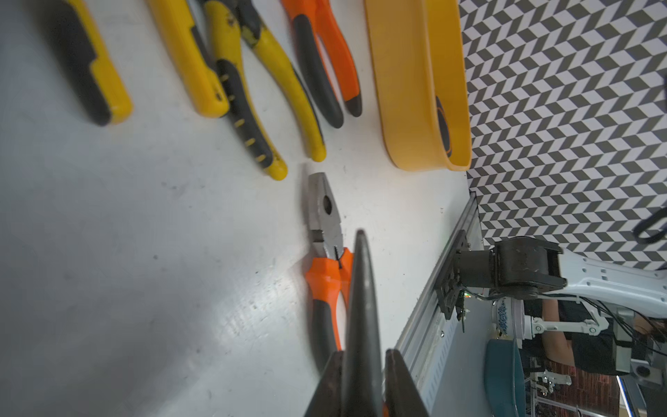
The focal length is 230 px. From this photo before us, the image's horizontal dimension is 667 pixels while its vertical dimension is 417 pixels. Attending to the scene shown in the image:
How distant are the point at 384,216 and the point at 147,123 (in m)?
0.21

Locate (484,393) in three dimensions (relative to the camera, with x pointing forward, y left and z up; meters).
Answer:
(0.552, -0.307, -0.373)

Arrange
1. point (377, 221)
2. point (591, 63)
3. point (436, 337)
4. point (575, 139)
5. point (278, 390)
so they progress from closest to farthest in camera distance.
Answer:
1. point (278, 390)
2. point (377, 221)
3. point (436, 337)
4. point (591, 63)
5. point (575, 139)

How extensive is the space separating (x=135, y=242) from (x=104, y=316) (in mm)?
28

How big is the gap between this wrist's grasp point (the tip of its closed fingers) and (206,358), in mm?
78

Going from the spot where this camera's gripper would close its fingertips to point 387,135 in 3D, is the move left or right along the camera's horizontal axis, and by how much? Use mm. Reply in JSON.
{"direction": "right", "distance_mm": 38}

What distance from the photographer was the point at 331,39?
0.19m

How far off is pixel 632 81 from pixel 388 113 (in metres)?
0.53

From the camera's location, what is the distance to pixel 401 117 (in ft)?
0.78

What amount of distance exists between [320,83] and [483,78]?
0.54 m

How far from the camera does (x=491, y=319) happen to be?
2.197 ft

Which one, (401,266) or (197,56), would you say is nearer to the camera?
(197,56)

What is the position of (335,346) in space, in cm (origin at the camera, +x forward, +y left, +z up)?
(16.1, 1.3, -7.9)

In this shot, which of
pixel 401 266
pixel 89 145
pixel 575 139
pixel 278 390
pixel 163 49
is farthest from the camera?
pixel 575 139

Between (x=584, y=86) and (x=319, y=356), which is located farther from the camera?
(x=584, y=86)

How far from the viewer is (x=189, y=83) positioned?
111mm

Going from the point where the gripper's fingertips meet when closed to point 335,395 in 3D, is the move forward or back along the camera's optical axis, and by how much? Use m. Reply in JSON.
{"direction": "back", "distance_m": 0.028}

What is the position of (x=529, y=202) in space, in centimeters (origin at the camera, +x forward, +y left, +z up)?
(59.4, -44.4, 5.3)

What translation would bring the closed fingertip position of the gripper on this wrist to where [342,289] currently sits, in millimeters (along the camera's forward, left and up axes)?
(90, 9, 1)

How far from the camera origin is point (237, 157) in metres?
0.14

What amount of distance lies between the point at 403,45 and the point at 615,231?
0.65 meters

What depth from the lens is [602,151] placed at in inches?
19.26

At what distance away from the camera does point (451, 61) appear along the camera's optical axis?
0.34 meters

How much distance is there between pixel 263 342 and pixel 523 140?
0.66 metres

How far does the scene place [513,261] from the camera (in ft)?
1.09

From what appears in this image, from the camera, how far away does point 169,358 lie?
4.13 inches

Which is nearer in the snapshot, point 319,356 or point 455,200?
point 319,356
